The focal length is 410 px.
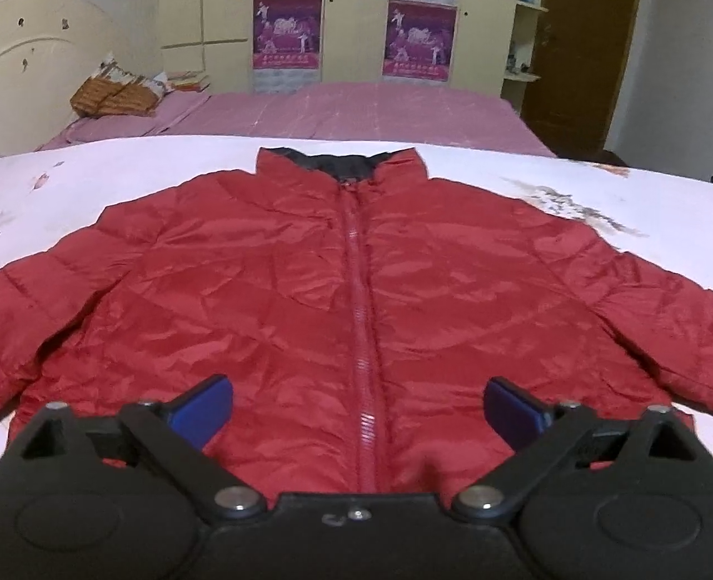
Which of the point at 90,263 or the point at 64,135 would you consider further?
the point at 64,135

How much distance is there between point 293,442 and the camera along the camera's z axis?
0.601 feet

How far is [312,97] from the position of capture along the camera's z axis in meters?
1.53

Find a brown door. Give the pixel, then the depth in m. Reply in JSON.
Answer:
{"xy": [581, 32], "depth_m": 2.114}

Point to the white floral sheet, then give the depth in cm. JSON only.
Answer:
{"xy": [703, 214], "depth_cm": 46.6}

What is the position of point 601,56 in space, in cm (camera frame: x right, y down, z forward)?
(182.4, -170.6, 220.9)

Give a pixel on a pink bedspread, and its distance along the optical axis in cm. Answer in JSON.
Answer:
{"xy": [370, 115], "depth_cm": 139.1}

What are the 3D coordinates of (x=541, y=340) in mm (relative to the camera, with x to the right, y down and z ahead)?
(125, 35, 252)

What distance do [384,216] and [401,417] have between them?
0.20 metres

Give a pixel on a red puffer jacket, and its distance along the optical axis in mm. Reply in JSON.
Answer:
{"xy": [281, 293], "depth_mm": 274}

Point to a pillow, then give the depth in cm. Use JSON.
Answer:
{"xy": [114, 93], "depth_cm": 134.5}

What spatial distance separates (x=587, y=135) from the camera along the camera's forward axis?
265.6 cm

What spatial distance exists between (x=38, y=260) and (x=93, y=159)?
0.818 ft

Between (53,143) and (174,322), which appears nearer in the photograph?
(174,322)

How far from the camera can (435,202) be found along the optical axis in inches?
15.15

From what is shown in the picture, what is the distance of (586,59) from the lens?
225.2 centimetres

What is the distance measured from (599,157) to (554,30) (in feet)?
3.65

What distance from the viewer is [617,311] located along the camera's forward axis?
0.931 feet

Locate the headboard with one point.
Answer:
(9, 64)

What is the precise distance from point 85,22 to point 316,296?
180.5cm

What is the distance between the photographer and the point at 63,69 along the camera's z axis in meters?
1.09

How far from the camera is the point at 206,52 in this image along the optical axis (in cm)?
198.0

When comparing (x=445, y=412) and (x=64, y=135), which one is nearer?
(x=445, y=412)
